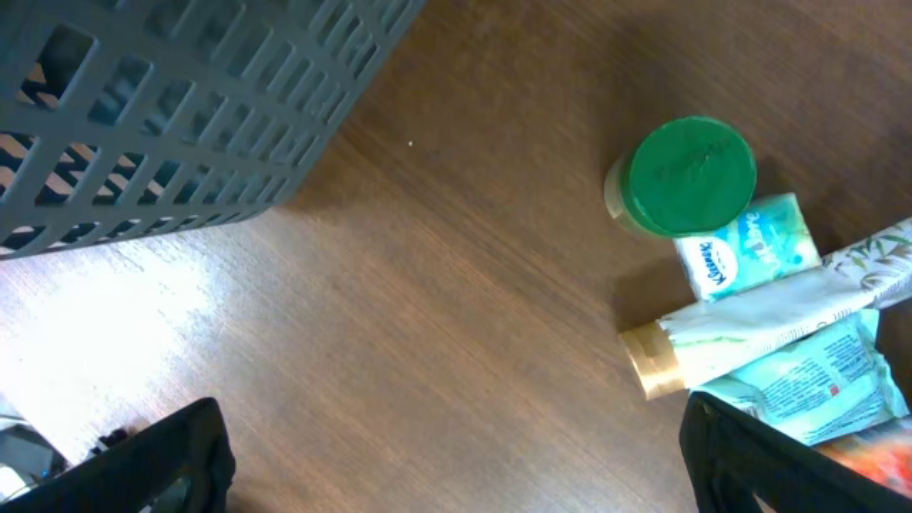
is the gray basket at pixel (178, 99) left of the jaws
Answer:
yes
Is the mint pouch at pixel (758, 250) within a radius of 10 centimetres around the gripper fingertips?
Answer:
no
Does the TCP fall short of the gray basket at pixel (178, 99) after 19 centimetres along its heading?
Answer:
no
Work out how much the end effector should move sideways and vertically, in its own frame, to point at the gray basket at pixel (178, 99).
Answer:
left 11.4 centimetres, up 4.8 centimetres
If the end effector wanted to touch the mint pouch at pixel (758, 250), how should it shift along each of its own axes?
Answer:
right 19.4 centimetres, down 5.4 centimetres, forward 19.9 centimetres
